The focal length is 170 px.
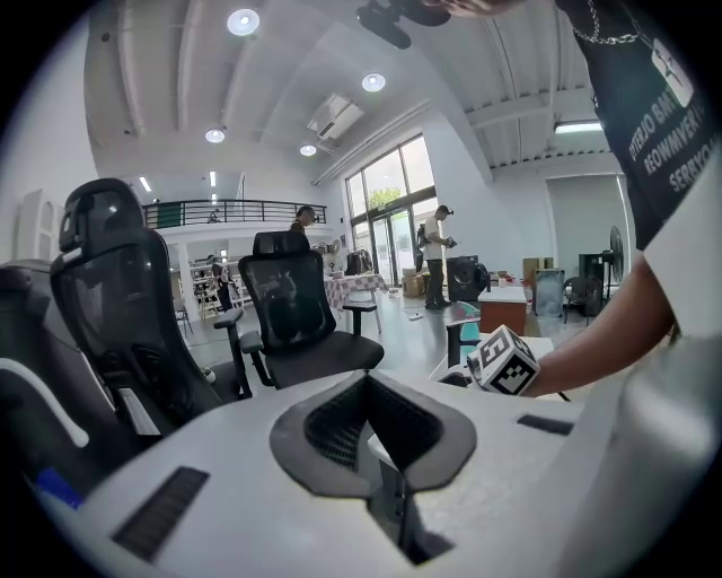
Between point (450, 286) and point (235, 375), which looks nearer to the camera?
point (235, 375)

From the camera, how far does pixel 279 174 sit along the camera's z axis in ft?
17.965

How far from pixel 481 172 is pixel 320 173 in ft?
19.757

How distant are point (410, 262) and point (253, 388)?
475.5 centimetres

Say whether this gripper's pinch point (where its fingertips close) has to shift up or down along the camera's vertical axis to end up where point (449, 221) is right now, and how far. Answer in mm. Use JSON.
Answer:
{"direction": "up", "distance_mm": 1636}

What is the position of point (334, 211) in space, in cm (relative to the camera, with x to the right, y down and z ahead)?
(-108.0, -294.1, 624.3)

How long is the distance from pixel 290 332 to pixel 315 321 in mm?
172

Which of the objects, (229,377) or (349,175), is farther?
(349,175)

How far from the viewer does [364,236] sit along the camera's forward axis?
5812 mm

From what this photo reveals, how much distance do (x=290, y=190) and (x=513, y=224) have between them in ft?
23.459

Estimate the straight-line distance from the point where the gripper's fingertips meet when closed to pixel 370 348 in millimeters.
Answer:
751

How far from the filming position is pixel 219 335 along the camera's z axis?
97.88 inches

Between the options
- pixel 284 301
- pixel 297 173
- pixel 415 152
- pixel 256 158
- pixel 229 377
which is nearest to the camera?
pixel 229 377

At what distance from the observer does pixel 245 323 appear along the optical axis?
298.8 cm

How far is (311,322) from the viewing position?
104.6 cm

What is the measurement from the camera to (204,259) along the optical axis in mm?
4331

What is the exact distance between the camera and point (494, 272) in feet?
10.432

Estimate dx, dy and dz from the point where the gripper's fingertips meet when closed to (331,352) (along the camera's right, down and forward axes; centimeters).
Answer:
(-16.6, 27.6, 71.2)

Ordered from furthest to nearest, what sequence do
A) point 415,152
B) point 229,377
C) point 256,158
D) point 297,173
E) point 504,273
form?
point 297,173 → point 256,158 → point 415,152 → point 504,273 → point 229,377

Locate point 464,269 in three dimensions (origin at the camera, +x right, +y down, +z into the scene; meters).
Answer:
(1.999, -0.360, 3.059)

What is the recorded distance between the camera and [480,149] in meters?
1.759

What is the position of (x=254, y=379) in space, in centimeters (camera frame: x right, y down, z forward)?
(-94.2, 80.7, 123.9)

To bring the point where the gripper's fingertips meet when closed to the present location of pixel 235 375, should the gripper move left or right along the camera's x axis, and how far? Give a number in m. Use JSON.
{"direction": "left", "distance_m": 0.568}

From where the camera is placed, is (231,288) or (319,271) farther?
(231,288)

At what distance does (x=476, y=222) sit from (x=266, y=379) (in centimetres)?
438.4

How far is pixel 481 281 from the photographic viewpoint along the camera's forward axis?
2761 mm

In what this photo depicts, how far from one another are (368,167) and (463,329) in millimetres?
6337
